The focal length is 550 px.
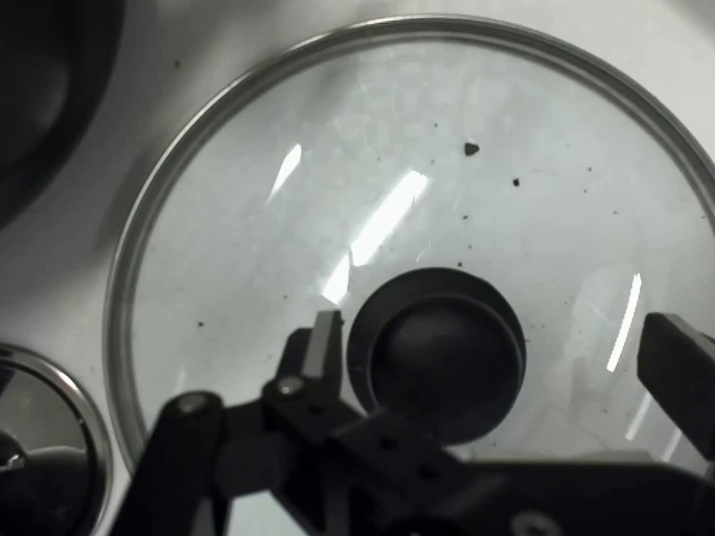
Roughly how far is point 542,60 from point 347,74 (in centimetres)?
7.5

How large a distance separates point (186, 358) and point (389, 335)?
0.326 feet

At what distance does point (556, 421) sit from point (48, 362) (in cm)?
20.4

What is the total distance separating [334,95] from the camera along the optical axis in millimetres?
217

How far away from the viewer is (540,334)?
209mm

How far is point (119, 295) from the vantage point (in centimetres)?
22.4

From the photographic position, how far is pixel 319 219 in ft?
0.71

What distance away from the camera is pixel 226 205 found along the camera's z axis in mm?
221

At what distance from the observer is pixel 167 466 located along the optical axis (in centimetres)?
9.3

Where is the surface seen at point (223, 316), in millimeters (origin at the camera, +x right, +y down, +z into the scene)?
(-53, 19, 222)

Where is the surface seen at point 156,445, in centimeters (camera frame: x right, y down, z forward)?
(-3.5, 3.1, 9.8)

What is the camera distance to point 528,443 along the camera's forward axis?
209 millimetres

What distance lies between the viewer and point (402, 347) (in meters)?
0.16

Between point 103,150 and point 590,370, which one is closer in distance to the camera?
point 590,370

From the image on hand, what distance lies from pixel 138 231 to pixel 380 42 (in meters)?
0.12

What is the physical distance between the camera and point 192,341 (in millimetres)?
223

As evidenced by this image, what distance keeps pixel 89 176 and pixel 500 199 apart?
166mm

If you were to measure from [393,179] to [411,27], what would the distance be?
0.194ft

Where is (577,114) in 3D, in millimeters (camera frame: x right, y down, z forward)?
(84, -59, 205)
